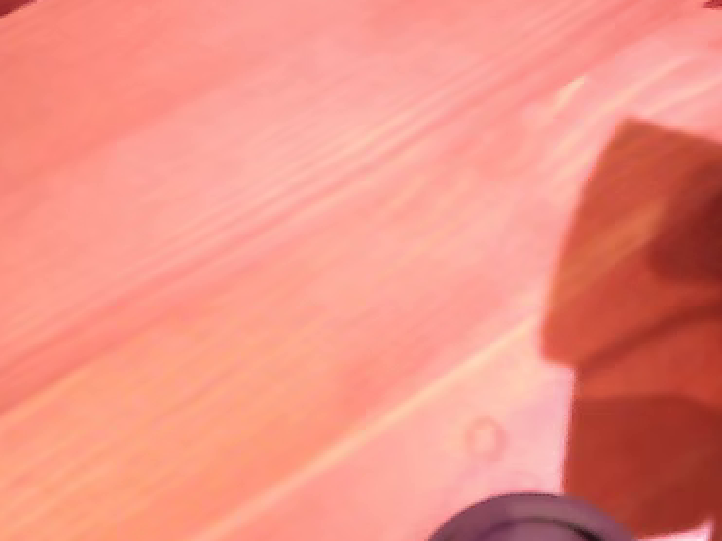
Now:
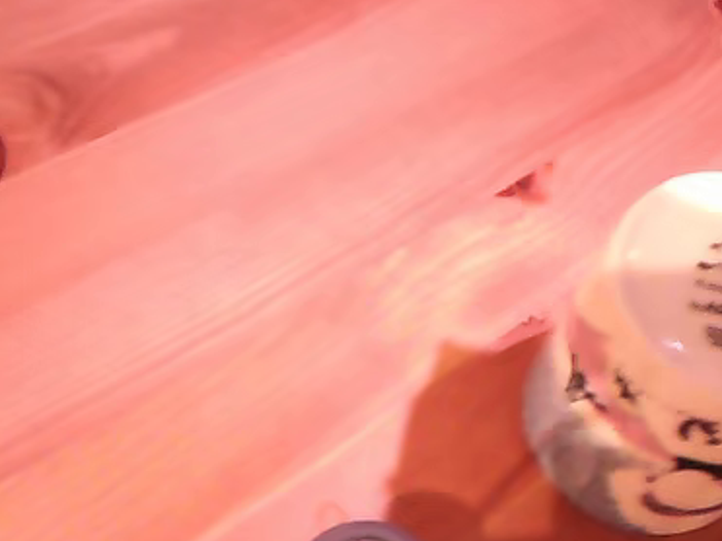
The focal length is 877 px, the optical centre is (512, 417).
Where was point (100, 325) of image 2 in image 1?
[191, 174]
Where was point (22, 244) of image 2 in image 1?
[94, 65]
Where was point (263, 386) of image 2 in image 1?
[398, 259]
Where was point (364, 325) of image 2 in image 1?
[530, 181]
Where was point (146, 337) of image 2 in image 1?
[250, 190]
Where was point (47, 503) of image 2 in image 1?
[126, 404]
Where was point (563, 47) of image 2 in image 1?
out of view
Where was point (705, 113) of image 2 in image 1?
out of view
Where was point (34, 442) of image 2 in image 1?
[109, 325]
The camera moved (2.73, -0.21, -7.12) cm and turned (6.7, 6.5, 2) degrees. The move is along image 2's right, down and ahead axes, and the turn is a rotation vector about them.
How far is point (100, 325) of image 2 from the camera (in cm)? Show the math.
Match in image 1: (191, 174)
Lens distortion: small
With the camera's turn undone = (191, 174) rotated by (-6.7, -6.5, -2) degrees = (76, 286)
Shift in y = 286 − 325 = -39 px
Pixels from centre = 286 − 417 = -131 px
Depth = (focal length × move down − pixels from centre × move ahead) / shift = (877 × (-0.21) − (-131) × (-7.12)) / (-39) = (-184.17 − 932.72) / (-39) = -1116.89 / (-39) = 28.6 cm
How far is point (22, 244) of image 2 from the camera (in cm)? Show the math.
Match in image 1: (94, 65)
Lens distortion: small
With the camera's turn undone = (94, 65) rotated by (-6.7, -6.5, -2) degrees = (-27, 178)
Shift in y = 178 − 244 = -66 px
Pixels from centre = 178 − 417 = -239 px
Depth = (focal length × move down − pixels from centre × move ahead) / shift = (877 × (-0.21) − (-239) × (-7.12)) / (-66) = (-184.17 − 1701.68) / (-66) = -1885.85 / (-66) = 28.6 cm
